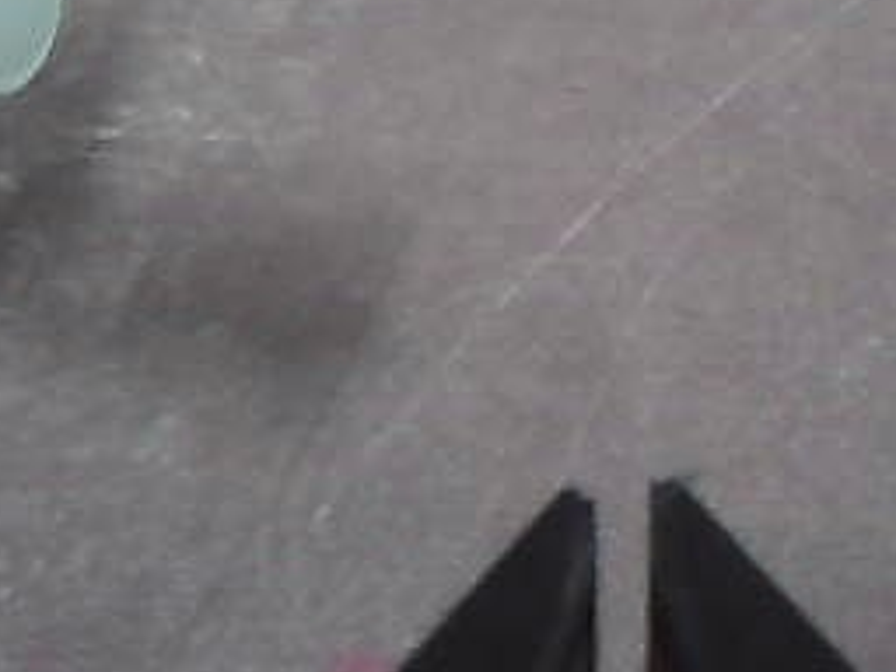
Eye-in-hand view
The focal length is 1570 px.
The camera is 211mm above the work surface.
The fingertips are 117mm off the work surface.
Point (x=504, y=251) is 0mm above the work surface.
